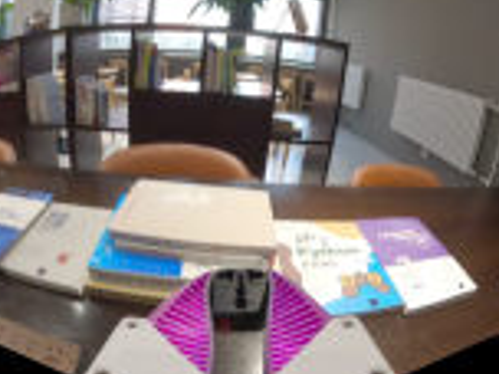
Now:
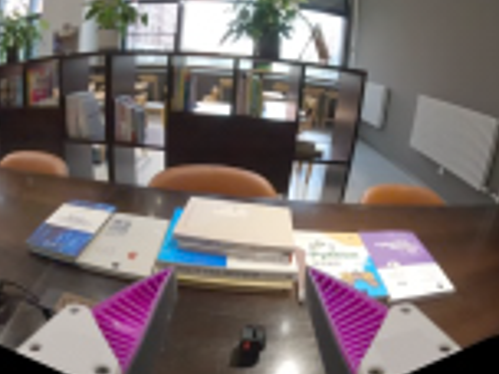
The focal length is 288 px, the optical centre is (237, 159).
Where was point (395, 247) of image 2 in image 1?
[402, 238]
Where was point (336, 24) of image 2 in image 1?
[313, 5]
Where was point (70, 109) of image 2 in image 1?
[31, 93]
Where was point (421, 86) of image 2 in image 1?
[403, 67]
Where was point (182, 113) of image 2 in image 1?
[146, 90]
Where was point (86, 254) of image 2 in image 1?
[11, 256]
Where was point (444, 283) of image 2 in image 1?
[465, 281]
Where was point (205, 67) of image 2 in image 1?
[175, 50]
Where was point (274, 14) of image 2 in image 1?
out of view
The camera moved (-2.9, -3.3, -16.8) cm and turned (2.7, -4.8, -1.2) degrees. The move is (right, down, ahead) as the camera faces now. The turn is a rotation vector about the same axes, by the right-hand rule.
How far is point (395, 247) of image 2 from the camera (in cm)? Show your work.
Match in image 1: (402, 238)
Lens distortion: too large to triangulate
Depth: about 65.6 cm
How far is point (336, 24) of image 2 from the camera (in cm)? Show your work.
Match in image 1: (313, 5)
Lens distortion: too large to triangulate
Depth: about 563.6 cm
